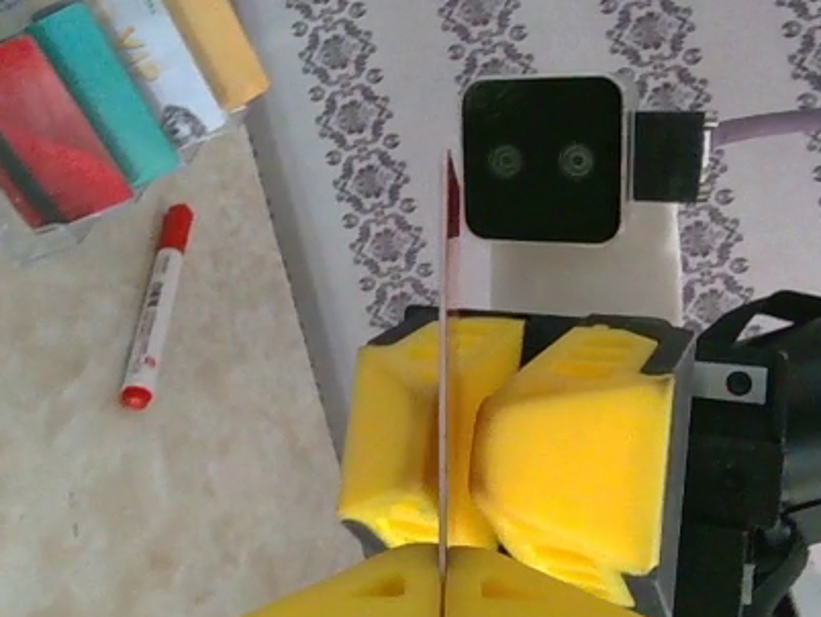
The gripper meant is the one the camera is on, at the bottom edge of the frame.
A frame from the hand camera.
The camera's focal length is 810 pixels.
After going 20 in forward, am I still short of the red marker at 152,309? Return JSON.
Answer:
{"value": false}
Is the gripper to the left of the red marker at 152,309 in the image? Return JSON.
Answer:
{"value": false}
